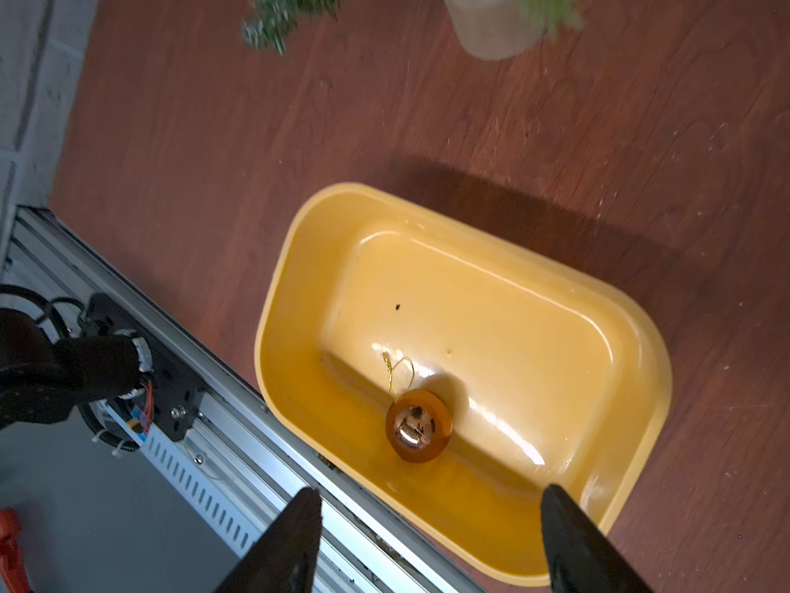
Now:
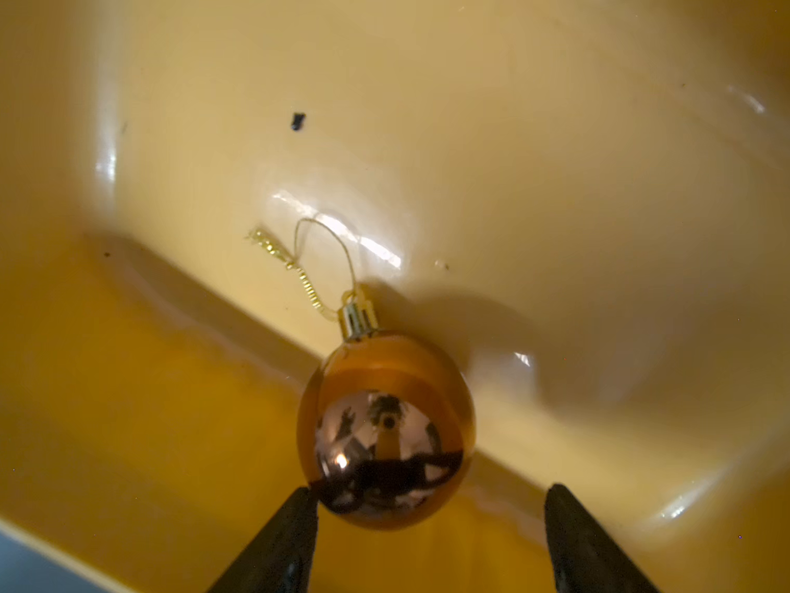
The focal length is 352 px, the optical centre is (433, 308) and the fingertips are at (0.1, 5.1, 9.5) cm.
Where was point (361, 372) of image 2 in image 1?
[409, 399]
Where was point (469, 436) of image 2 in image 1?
[447, 426]
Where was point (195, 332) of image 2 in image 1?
[351, 392]
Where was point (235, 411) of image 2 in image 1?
[365, 421]
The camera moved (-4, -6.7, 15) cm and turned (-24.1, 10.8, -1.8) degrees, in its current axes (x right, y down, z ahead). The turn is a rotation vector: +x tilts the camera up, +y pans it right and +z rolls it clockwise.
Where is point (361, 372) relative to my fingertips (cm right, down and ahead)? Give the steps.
In image 1: (409, 399)
Lens distortion: small, but non-square pixels can throw off triangulation
Depth ≈ 8.8 cm
Right of the camera = (x - centre x) · depth / focal length = (361 - 433) · 8.8 / 352 = -1.8 cm
Down from the camera = (y - centre y) · depth / focal length = (372 - 308) · 8.8 / 352 = 1.6 cm
Offset = (right, down, depth) - fingertips = (-1.8, 1.6, 8.8) - (0.1, 5.1, 9.5) = (-1.9, -3.5, -0.7) cm
Would the fingertips close on that exact spot? no
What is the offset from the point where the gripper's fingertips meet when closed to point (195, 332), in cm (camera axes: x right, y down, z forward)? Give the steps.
In image 1: (351, 392)
Lens distortion: small, but non-square pixels can throw off triangulation
Depth ≈ 12.1 cm
Right of the camera = (x - centre x) · depth / focal length = (195 - 433) · 12.1 / 352 = -8.2 cm
Down from the camera = (y - centre y) · depth / focal length = (332 - 308) · 12.1 / 352 = 0.8 cm
Offset = (right, down, depth) - fingertips = (-8.2, 0.8, 12.1) - (0.1, 5.1, 9.5) = (-8.3, -4.3, 2.6) cm
Would the fingertips close on that exact spot? no
